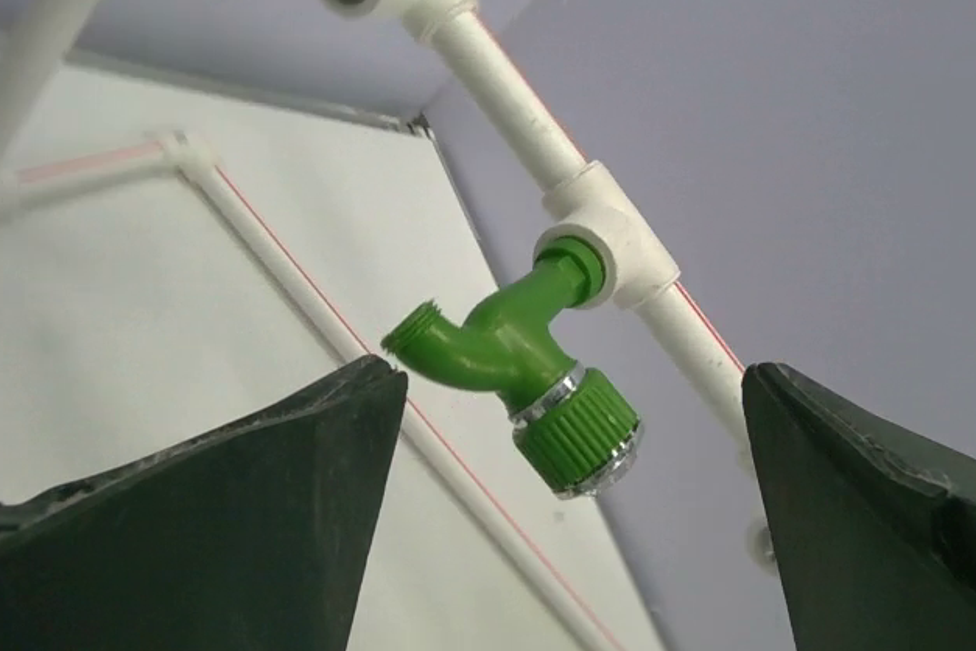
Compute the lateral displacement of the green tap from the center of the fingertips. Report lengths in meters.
0.024 m to the left.
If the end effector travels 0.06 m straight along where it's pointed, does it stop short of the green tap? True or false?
False.
